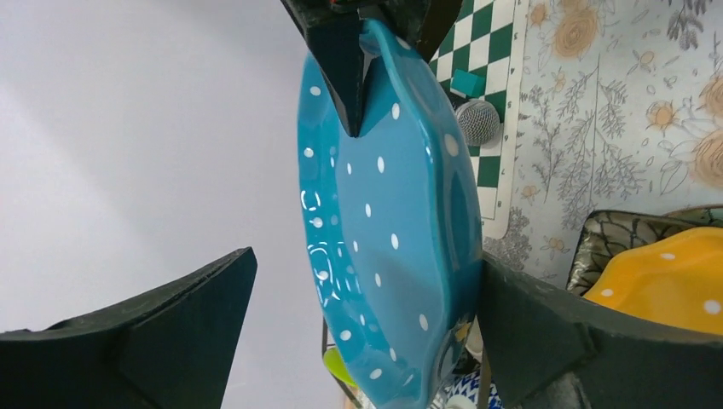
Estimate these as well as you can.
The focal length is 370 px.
<question>How far is the point at (558, 141) from where the picture was taken, in m? A rough figure will do. Answer in JSON.</question>
<answer>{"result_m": 0.35}</answer>
<question>From the point at (402, 113), how far is the point at (617, 304), in m? A rough figure will do. Answer in JSON.</question>
<answer>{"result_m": 0.22}</answer>
<question>Say the depth of the point at (101, 86). [m] A rough figure will do. Answer in JSON.</question>
<answer>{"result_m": 0.59}</answer>
<question>Tell me: the point at (617, 304) or the point at (419, 107), which is nearer the camera? Answer in JSON.</question>
<answer>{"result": "point at (419, 107)"}</answer>
<question>What is the distance between the camera and the point at (645, 289), in m? A rough figure will do. Answer in JSON.</question>
<answer>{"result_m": 0.24}</answer>
